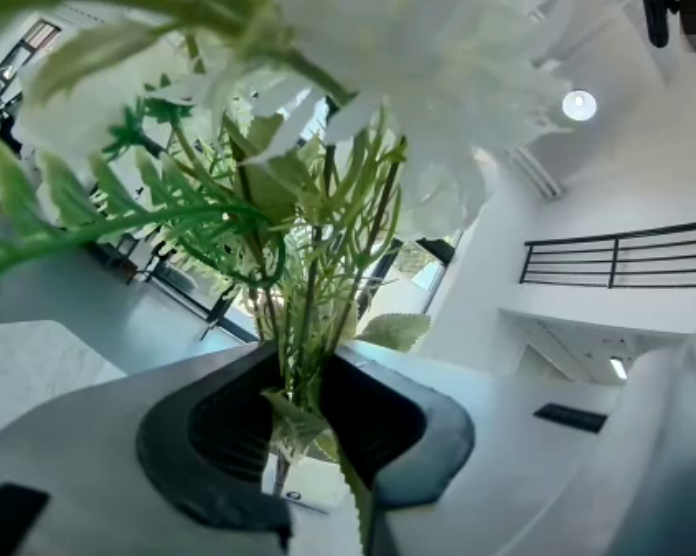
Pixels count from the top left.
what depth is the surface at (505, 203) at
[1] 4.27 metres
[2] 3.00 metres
[1] 4.27 metres
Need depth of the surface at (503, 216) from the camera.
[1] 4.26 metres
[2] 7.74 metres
[1] 4.26 metres
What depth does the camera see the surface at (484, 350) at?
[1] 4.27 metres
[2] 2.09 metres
[1] 4.27 metres
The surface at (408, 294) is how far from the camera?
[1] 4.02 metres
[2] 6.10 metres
[1] 4.02 metres
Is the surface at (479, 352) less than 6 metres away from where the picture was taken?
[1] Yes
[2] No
[1] Yes
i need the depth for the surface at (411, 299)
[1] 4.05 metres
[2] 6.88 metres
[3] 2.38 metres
[1] 4.05 metres
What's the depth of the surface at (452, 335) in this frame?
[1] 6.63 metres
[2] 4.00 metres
[2] 4.00 metres
